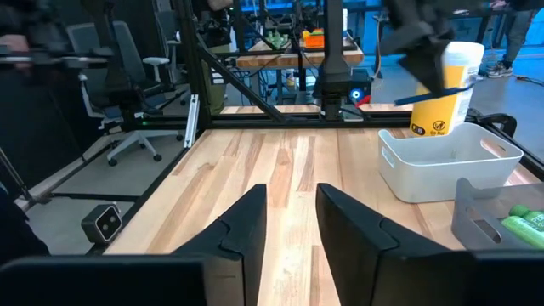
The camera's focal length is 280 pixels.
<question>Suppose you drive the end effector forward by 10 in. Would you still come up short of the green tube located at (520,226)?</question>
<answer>nope</answer>
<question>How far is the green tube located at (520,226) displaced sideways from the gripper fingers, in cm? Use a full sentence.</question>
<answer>To line the gripper up with the green tube located at (520,226), it needs to move 32.5 cm right.</answer>
